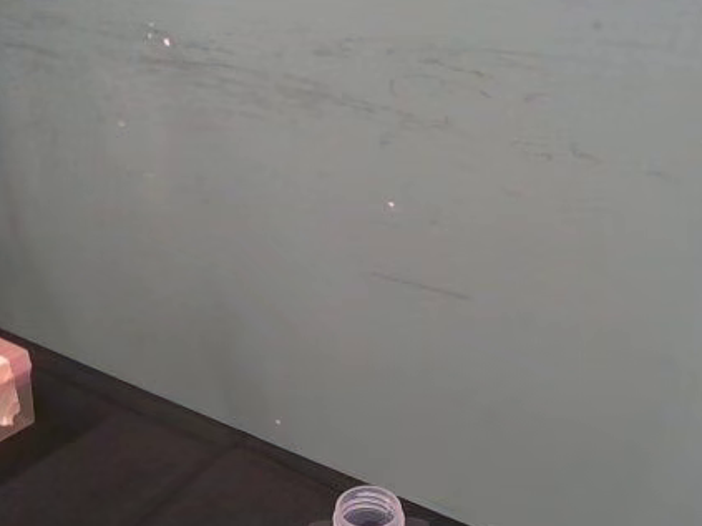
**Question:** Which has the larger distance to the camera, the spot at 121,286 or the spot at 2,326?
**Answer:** the spot at 2,326

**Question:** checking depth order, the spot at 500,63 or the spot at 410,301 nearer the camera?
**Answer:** the spot at 500,63

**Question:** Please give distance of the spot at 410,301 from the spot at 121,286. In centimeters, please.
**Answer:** 44.8 centimetres

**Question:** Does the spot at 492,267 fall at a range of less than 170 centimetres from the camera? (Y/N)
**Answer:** Y

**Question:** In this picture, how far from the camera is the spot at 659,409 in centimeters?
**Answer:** 65.8 centimetres

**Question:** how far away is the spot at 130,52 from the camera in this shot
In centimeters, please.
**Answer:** 80.7 centimetres

